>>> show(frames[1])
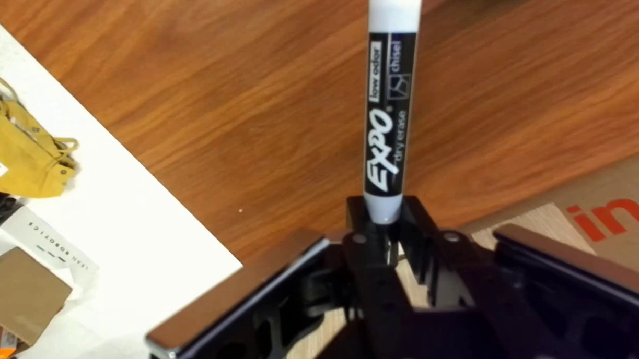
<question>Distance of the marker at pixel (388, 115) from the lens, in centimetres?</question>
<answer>Relative to the camera, the marker at pixel (388, 115) sits at a depth of 13.5 centimeters.</answer>
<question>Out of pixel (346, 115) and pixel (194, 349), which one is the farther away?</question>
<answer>Comparing pixel (346, 115) with pixel (194, 349), the object at greater depth is pixel (346, 115).</answer>
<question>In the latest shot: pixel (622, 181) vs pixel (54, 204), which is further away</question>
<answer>Of pixel (622, 181) and pixel (54, 204), the more remote from the camera is pixel (54, 204).</answer>
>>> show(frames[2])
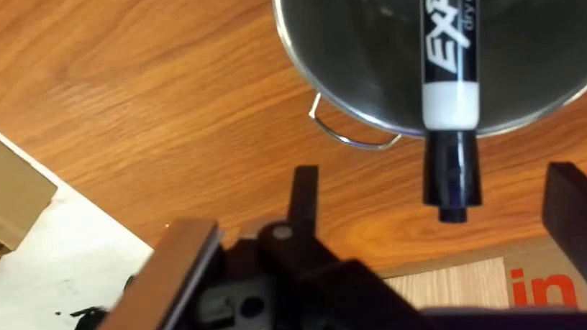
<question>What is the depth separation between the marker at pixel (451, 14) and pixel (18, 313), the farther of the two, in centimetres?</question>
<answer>The depth offset of pixel (18, 313) relative to the marker at pixel (451, 14) is 225.4 centimeters.</answer>
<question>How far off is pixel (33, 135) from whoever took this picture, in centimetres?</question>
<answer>Pixel (33, 135) is at a depth of 33.8 centimeters.</answer>
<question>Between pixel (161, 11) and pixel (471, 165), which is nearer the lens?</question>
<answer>Between pixel (471, 165) and pixel (161, 11), the lens is nearest to pixel (471, 165).</answer>
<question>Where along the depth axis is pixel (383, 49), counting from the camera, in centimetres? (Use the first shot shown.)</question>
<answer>Looking through the camera, pixel (383, 49) is about 12.7 centimeters away.</answer>
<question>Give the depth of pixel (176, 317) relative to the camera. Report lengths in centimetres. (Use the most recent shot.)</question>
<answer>Pixel (176, 317) appears at a camera distance of 9.5 centimeters.</answer>
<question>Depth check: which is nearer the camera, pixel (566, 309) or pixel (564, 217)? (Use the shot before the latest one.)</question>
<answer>Between pixel (564, 217) and pixel (566, 309), the nearer to the camera turns out to be pixel (566, 309).</answer>
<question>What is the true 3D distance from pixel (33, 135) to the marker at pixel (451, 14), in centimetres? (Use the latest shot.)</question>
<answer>A straight line from pixel (33, 135) to the marker at pixel (451, 14) would be 28.0 centimeters long.</answer>
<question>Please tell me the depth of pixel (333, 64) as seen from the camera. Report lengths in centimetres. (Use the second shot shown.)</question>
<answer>The camera depth at pixel (333, 64) is 18.0 centimeters.</answer>
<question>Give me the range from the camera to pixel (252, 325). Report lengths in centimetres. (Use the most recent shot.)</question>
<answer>The distance from the camera to pixel (252, 325) is 11.8 centimeters.</answer>
